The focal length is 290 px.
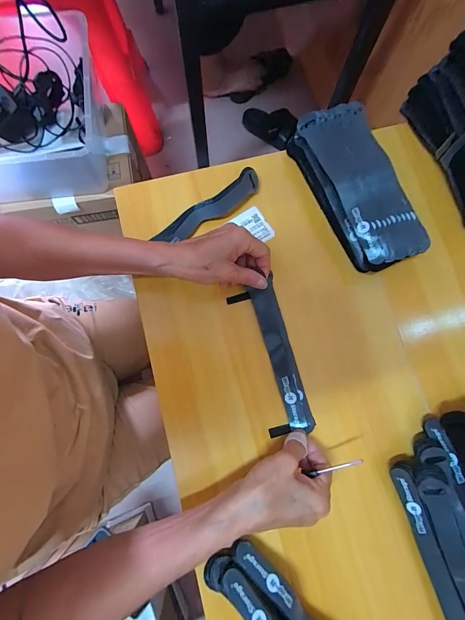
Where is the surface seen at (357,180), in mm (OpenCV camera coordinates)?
(150, -156, 354)

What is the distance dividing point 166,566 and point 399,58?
1.016 m

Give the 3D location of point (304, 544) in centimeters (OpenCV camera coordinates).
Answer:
(8.2, 27.0, 33.9)

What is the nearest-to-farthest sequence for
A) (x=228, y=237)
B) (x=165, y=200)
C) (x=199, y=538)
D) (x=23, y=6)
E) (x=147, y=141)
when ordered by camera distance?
(x=199, y=538) < (x=228, y=237) < (x=165, y=200) < (x=23, y=6) < (x=147, y=141)

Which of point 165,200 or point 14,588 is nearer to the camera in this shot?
point 14,588

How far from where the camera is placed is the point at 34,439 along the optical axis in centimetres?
24.2

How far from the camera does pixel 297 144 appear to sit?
37.5cm

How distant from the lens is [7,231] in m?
0.282

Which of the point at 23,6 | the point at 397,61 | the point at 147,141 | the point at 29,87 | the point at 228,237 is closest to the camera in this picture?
the point at 228,237

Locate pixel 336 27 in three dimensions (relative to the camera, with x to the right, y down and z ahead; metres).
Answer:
(0.295, -0.806, 0.840)

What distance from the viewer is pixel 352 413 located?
1.138ft

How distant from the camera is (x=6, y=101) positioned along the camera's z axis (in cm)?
58.8

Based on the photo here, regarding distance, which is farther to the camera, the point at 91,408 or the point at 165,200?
the point at 165,200

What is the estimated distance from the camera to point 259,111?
100.5cm

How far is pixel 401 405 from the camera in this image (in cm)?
34.7

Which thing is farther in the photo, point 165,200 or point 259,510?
point 165,200

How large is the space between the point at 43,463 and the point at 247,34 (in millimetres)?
1229

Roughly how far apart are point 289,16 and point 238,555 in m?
1.267

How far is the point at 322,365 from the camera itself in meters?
0.362

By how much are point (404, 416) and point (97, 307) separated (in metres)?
0.449

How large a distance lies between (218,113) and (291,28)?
31.8 centimetres

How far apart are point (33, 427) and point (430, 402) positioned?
41.2 cm

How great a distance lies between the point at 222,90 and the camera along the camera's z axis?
1029mm
